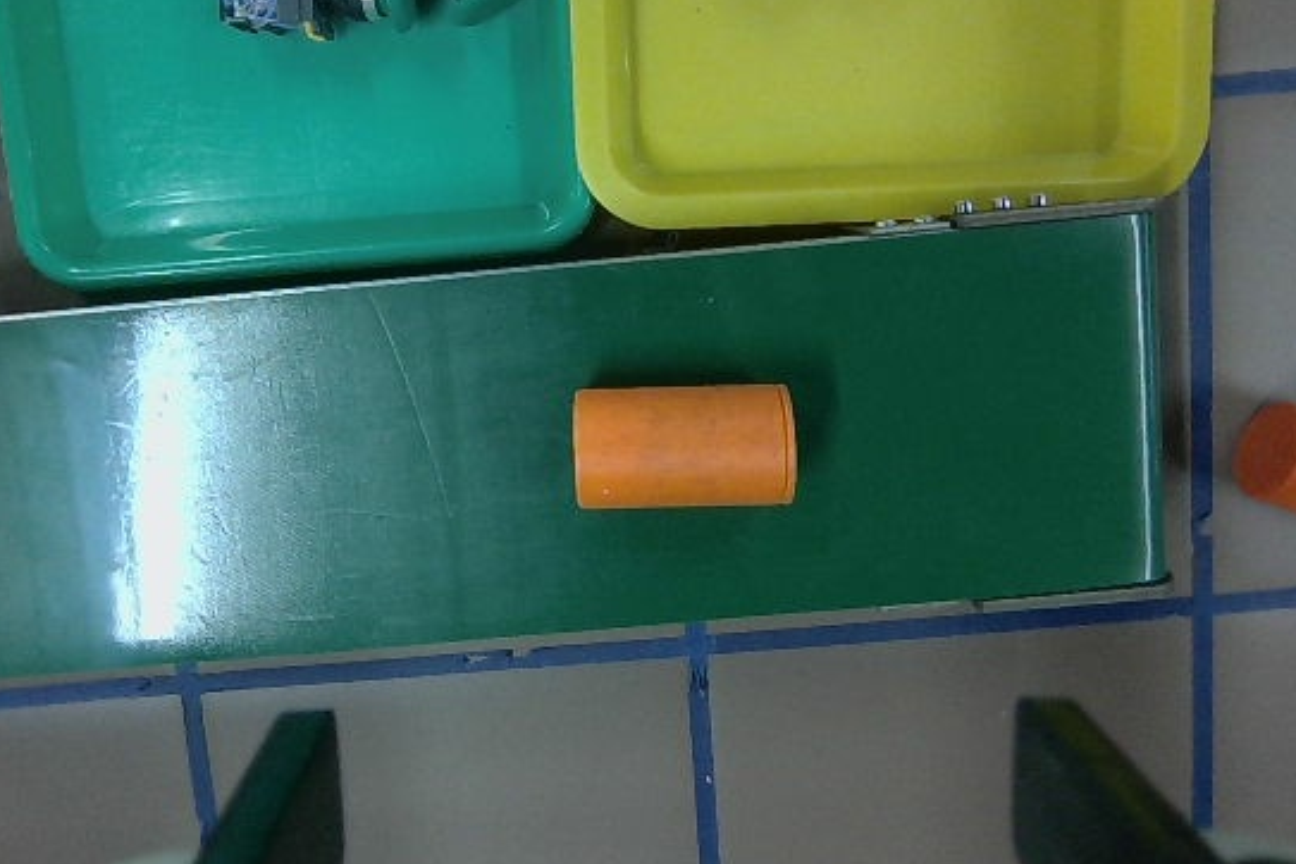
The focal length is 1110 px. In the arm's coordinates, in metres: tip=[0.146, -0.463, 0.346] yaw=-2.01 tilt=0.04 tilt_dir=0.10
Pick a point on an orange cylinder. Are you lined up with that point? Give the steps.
Orange cylinder: pixel (690, 447)
Going straight down, the gripper lands at: (637, 435)
Gap right in the image: about 0.020 m
Gap up in the image: about -0.005 m
Image right, in the arm's axes = (cos(yaw), sin(yaw)) = (cos(-2.01), sin(-2.01)) = (-0.425, -0.905)
Image up, in the arm's axes = (-sin(yaw), cos(yaw)) = (0.905, -0.425)
Move = gap right * image right + gap up * image up = 0.020 * (-0.425, -0.905) + (-0.005) * (0.905, -0.425) = (-0.013, -0.016) m
New position = tip + move = (0.146, -0.463) + (-0.013, -0.016) = (0.133, -0.479) m
Distance to move = sqrt((-0.013)^2 + (-0.016)^2) = 0.021 m
Lined up (within 0.02 m)? 0.021 >= 0.02, so no
